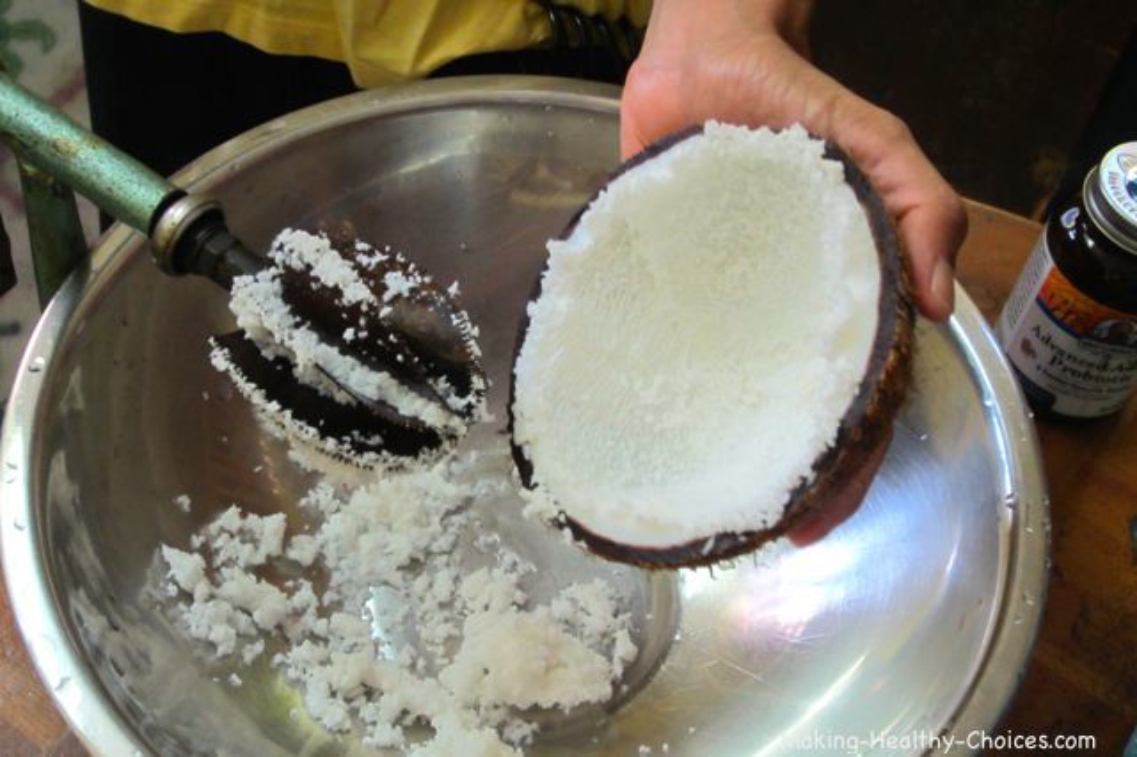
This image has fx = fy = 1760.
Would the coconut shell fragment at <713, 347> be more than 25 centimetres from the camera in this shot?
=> Yes
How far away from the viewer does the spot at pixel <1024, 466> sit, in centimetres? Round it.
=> Approximately 47 centimetres.
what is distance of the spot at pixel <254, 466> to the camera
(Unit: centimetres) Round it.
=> About 54 centimetres.
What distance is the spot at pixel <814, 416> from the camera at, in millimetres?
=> The depth is 422 millimetres.
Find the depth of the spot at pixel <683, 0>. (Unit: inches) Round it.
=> Its depth is about 20 inches.
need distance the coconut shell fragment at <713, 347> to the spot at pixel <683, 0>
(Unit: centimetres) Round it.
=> ~12 centimetres
